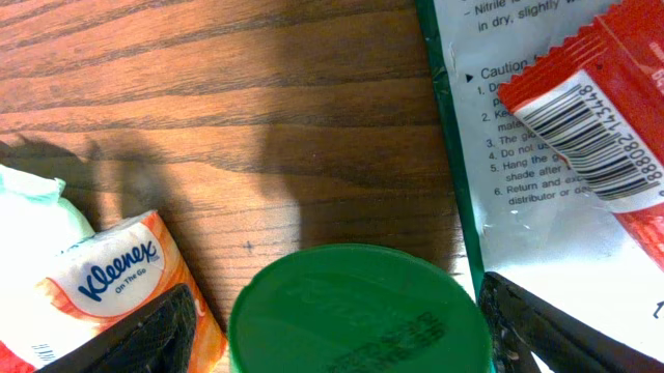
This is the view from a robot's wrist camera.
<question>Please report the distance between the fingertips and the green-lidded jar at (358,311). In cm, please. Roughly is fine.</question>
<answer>2 centimetres</answer>
